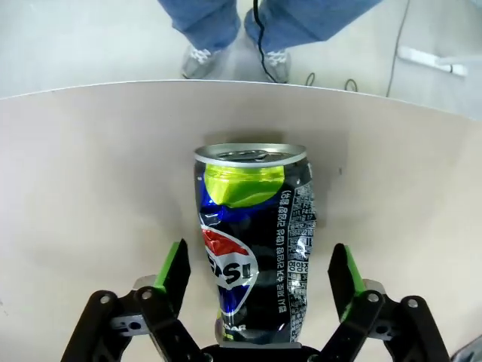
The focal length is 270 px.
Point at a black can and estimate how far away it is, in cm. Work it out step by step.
Position in the image: (255, 250)
Edges: (205, 247), (313, 239)
Size in the image = √((313 − 205)² + (247 − 239)²) = 108 px
Physical size ≈ 4.7 cm
Depth = focal length × physical size / size in the image = 270 × 4.7 / 108 = 11.8 cm
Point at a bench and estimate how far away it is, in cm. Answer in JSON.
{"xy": [99, 189], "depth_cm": 14.3}
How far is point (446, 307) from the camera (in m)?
0.198
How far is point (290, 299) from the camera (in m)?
0.118
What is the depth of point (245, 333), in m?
0.120
